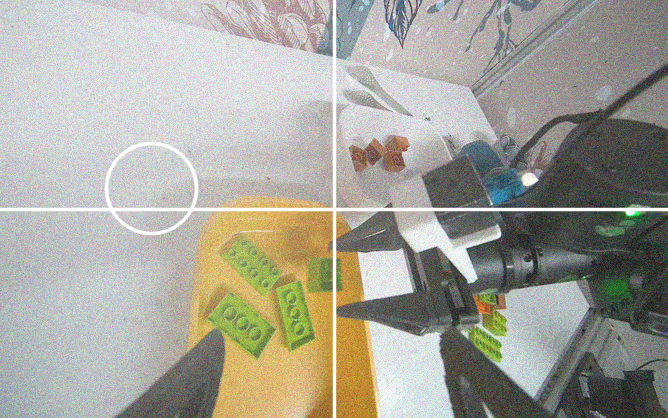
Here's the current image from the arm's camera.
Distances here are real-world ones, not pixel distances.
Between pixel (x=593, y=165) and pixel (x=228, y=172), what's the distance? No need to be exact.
approximately 13 inches
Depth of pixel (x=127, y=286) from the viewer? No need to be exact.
approximately 9 inches
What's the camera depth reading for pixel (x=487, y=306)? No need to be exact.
approximately 17 inches
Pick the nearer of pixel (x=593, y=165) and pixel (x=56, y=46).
pixel (x=593, y=165)
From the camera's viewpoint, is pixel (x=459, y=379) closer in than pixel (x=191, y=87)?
yes
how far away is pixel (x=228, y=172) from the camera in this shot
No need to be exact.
approximately 12 inches
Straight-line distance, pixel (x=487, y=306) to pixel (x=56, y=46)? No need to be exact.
approximately 28 inches
